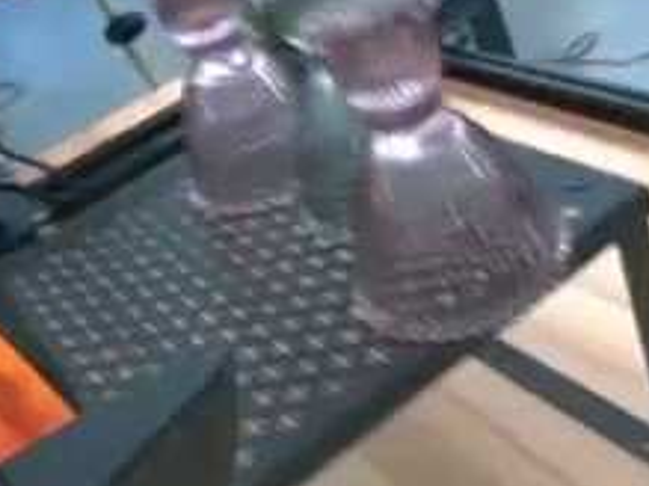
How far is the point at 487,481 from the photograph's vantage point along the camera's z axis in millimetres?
411

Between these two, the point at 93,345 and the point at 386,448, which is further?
the point at 386,448

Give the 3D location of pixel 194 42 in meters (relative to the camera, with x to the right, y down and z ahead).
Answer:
(-0.049, -0.077, 0.378)

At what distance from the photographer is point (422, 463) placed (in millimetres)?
434

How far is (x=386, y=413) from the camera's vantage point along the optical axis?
0.897 feet

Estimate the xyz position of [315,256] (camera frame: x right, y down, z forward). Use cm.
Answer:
(-0.2, 0.5, 34.7)

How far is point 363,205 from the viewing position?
0.292m

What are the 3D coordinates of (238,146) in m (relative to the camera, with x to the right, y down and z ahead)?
(-0.033, -0.038, 0.389)

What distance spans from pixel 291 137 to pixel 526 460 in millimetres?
172

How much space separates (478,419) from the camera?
1.456 ft

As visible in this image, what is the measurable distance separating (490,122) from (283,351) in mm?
409

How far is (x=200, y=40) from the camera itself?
37.7 centimetres

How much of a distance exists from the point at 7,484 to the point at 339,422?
199mm

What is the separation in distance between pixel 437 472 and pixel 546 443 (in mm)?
50

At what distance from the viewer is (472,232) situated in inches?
10.92

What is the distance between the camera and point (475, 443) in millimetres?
432

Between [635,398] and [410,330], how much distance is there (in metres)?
0.178

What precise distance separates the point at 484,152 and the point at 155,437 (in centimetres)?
21.2

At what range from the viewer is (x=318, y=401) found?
0.278 meters
